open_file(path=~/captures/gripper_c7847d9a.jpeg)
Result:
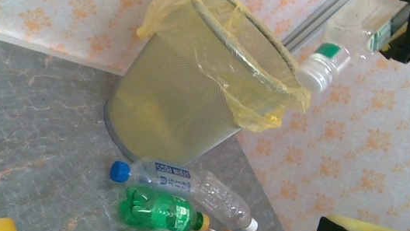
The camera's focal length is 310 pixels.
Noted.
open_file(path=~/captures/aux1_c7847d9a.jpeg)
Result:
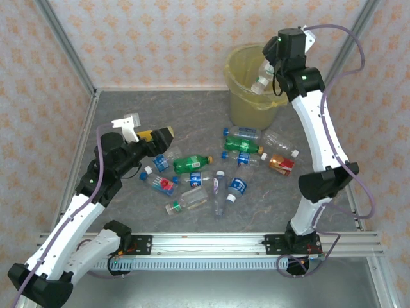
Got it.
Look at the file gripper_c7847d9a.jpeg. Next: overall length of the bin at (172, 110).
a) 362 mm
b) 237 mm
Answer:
a
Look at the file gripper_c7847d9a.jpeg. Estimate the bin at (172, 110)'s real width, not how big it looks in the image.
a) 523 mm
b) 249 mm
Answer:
b
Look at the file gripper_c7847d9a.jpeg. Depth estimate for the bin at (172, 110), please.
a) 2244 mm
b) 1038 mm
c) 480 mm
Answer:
c
